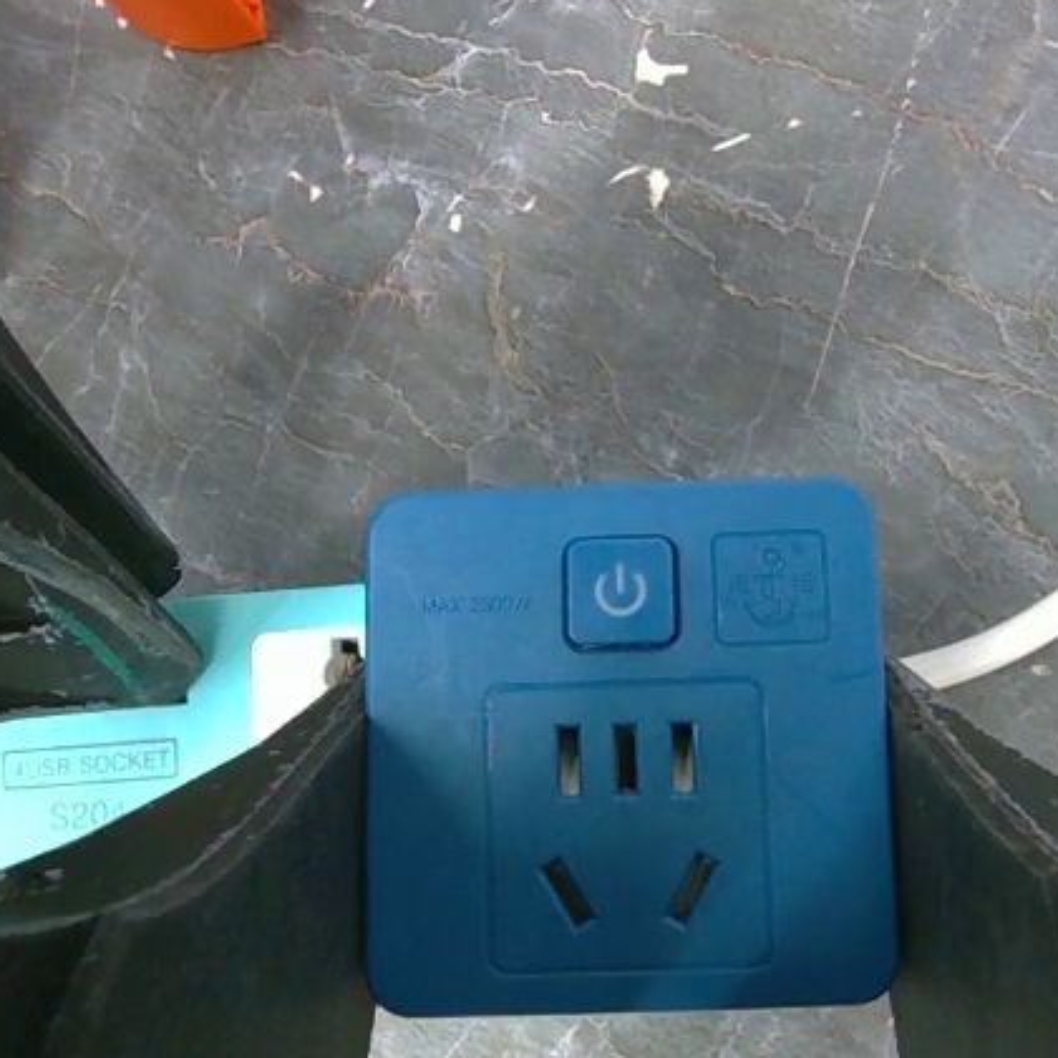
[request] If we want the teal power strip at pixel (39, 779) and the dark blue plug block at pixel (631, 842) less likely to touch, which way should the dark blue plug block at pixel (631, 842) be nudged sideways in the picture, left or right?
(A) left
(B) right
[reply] B
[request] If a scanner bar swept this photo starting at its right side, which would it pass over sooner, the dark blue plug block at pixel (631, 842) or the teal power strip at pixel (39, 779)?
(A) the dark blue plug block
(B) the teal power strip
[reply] A
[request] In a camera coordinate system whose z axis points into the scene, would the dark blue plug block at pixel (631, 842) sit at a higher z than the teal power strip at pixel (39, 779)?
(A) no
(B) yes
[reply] A
